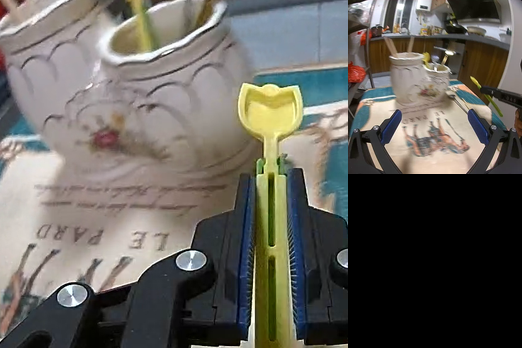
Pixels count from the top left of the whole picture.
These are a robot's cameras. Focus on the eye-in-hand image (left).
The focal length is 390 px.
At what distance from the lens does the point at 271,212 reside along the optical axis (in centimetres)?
11.4

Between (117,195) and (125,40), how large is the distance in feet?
0.360

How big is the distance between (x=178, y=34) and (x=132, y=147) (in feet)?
0.271

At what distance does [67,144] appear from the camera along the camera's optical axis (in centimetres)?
26.5

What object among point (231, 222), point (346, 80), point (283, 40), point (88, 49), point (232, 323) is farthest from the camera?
point (283, 40)

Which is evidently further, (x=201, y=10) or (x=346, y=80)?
(x=346, y=80)

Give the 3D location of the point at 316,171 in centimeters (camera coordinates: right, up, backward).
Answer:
(8.6, 0.0, -22.7)

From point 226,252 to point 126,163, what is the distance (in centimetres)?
20.3

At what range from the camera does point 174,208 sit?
254 mm

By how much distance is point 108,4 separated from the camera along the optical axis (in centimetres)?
83.0

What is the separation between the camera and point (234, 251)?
0.088 m

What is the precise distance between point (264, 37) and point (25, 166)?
1.292m

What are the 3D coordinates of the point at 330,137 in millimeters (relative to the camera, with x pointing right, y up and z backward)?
(103, 22, -241)

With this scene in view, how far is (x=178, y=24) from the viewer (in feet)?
0.814

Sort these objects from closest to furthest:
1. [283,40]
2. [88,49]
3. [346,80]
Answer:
[88,49], [346,80], [283,40]

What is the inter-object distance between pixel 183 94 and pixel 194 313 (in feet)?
0.496

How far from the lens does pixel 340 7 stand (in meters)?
1.386

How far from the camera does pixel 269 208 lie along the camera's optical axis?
0.115m

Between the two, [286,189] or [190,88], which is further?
[190,88]

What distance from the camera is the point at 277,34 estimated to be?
140.9cm

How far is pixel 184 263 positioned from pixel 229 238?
1.4cm

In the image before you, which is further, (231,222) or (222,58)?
(222,58)

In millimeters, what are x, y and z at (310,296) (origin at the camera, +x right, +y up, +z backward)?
(27, -27, -76)
